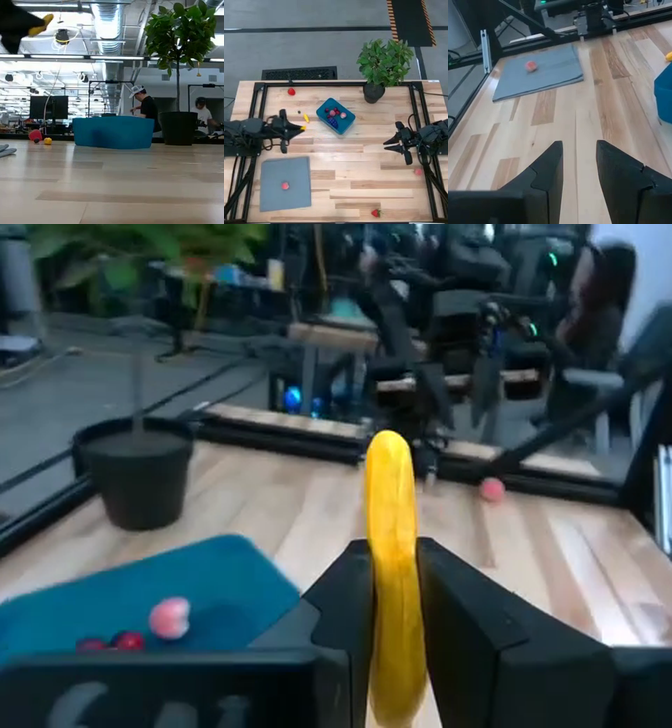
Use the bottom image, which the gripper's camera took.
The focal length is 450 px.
For a straight-on approach to the tupperware near x=63, y=609, shift the end effector 22 cm to the left and 14 cm down.
The approach depth from the fingertips to the tupperware near x=63, y=609 is about 17 cm.
